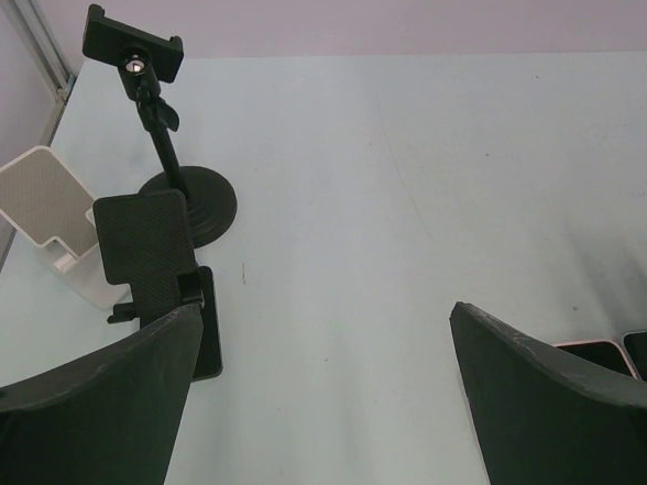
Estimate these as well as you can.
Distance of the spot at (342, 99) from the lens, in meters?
0.610 m
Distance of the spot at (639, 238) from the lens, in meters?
0.475 m
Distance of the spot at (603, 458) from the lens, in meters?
0.064 m
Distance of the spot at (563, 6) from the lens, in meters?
0.633 m
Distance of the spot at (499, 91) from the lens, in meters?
0.627 m
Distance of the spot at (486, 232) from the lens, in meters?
0.477 m
